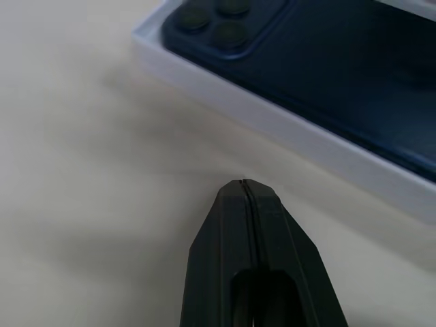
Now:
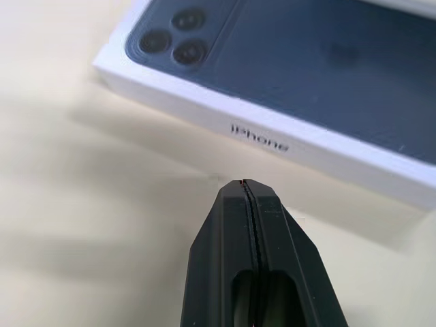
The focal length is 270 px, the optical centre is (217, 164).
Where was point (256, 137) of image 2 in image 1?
moved
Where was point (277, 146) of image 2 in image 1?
moved
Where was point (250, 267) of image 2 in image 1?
on the gripper
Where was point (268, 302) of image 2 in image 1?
on the gripper
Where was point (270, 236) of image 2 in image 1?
on the gripper
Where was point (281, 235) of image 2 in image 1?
on the gripper
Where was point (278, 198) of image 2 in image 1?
on the gripper
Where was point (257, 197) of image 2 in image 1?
on the gripper
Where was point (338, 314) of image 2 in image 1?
on the gripper
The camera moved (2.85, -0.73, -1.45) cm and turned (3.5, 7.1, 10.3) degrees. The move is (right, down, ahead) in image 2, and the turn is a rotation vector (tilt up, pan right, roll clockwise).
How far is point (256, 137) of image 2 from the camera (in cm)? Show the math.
Same point in image 1: it moved, so can't triangulate
Estimated depth: about 11.7 cm
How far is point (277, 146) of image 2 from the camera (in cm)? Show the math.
Same point in image 1: it moved, so can't triangulate
Estimated depth: about 11.5 cm
